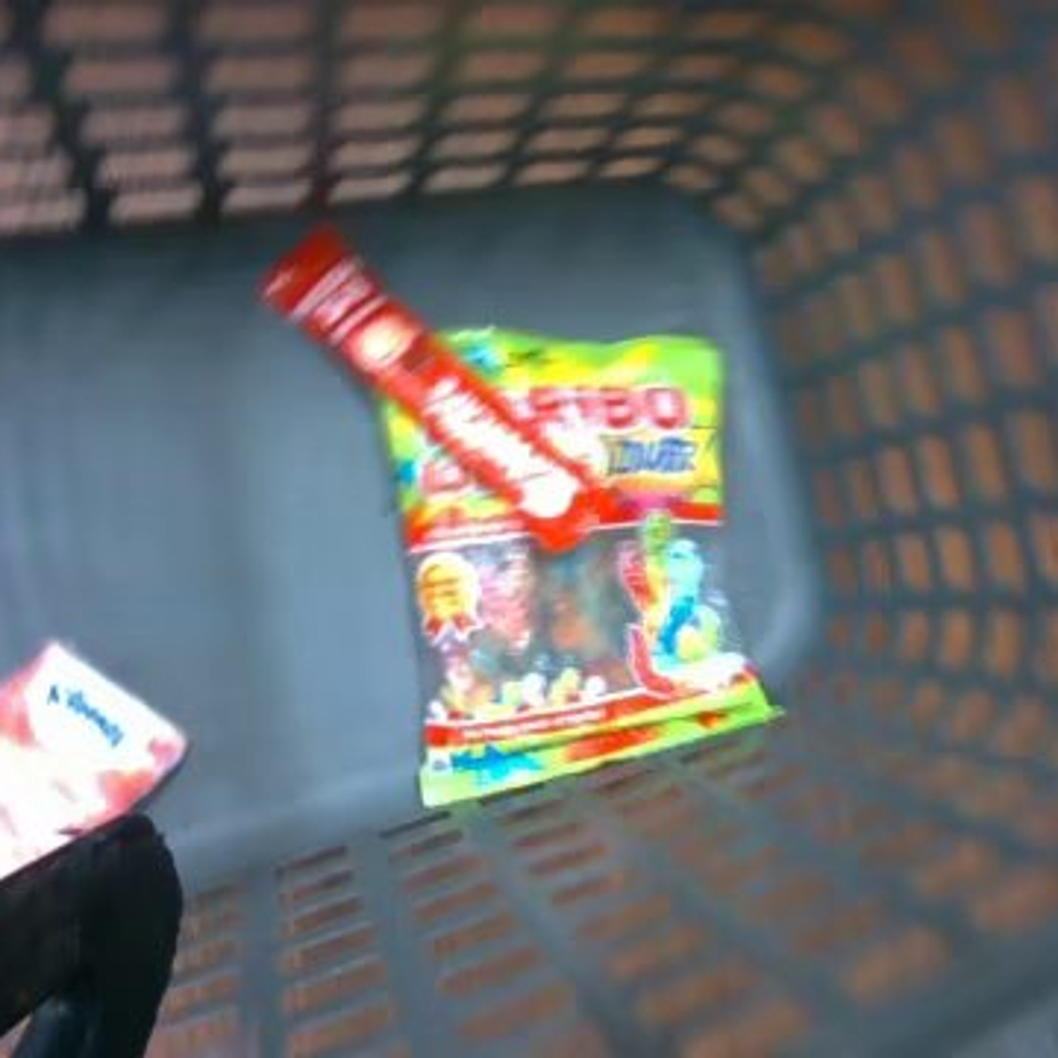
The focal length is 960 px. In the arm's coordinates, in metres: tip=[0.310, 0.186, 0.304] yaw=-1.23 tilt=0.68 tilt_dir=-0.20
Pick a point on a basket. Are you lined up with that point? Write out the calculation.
Basket: at (1038, 230)
Where the gripper would land if lowered straight down: (373, 699)
Offset right in the picture ≈ 0.178 m
Offset up in the picture ≈ 0.151 m
Picture right, in the arm's axes = (cos(yaw), sin(yaw)) = (cos(-1.23), sin(-1.23)) = (0.334, -0.942)
Picture up, in the arm's axes = (-sin(yaw), cos(yaw)) = (0.942, 0.334)
Move = offset right × picture right + offset up × picture up = 0.178 × (0.334, -0.942) + 0.151 × (0.942, 0.334) = (0.202, -0.117) m
New position = tip + move = (0.310, 0.186) + (0.202, -0.117) = (0.512, 0.069) m
Length of the move = √(0.202² + (-0.117)²) = 0.233 m
Lined up (within 0.02 m)? 0.233 ≥ 0.02, so no
